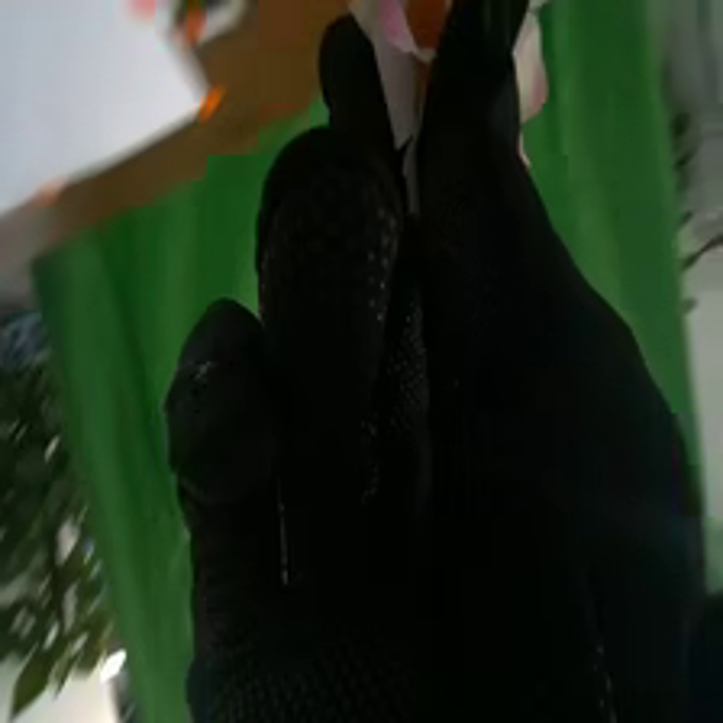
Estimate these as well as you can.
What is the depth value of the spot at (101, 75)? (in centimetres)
21.9 cm
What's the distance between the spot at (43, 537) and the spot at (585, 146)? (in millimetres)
3175 mm
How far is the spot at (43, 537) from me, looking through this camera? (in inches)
91.4 in
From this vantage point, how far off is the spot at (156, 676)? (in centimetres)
120.8 cm
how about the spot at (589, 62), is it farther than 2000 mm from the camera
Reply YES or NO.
NO
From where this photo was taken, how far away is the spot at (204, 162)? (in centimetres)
33.6 cm
